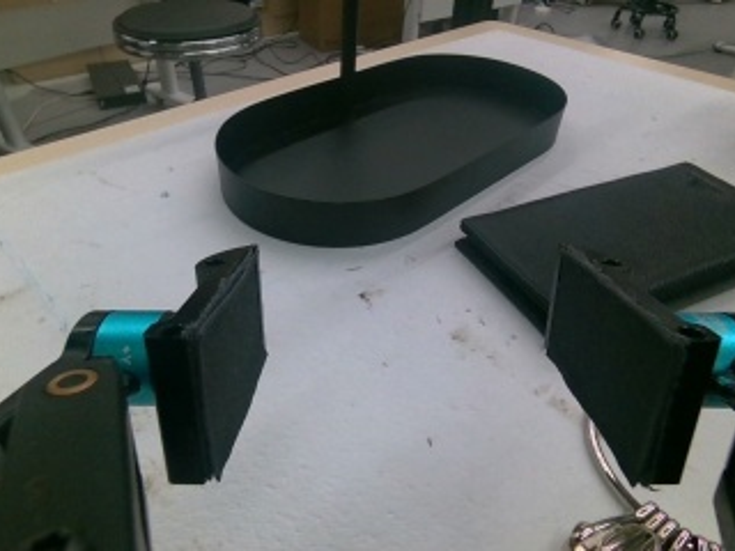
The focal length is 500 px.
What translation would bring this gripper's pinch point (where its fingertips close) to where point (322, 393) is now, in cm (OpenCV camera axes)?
(-2.7, 4.2, 9.3)

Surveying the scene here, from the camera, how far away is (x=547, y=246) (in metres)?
0.26

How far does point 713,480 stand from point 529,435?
0.219ft

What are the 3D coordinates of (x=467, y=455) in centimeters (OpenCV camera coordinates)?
(3.8, 6.8, 18.8)

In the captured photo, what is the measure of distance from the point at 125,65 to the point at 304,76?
195.1 cm

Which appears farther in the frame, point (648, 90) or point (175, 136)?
point (648, 90)

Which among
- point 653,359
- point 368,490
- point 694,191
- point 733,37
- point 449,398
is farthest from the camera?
point 733,37

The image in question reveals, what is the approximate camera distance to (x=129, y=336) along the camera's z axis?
80mm

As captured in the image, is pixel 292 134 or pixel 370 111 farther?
pixel 370 111

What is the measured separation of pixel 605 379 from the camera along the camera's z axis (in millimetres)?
89

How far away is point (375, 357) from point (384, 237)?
85mm

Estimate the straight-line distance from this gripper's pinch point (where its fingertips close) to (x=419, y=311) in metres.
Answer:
0.13

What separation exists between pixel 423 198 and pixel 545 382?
0.12m

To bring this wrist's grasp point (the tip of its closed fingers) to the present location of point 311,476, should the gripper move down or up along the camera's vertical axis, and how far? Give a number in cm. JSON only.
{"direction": "down", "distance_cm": 6.5}

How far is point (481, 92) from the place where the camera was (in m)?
0.46

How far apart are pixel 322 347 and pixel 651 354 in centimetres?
16.4

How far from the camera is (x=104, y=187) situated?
0.32 m

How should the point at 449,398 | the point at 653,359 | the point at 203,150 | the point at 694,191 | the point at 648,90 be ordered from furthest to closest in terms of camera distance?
the point at 648,90 → the point at 203,150 → the point at 694,191 → the point at 449,398 → the point at 653,359

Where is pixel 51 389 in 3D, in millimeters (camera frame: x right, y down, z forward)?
(-42, 15, 65)

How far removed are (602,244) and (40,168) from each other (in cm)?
36.1

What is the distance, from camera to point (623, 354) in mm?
83

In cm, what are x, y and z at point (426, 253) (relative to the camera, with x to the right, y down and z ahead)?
(3.3, -1.2, 28.1)

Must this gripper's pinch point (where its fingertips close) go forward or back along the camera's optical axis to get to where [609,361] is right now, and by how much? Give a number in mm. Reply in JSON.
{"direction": "back", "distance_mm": 26}

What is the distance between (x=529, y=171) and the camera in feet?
1.18

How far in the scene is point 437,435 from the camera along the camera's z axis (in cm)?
19.4

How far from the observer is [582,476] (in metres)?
0.18

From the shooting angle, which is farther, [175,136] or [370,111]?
[370,111]
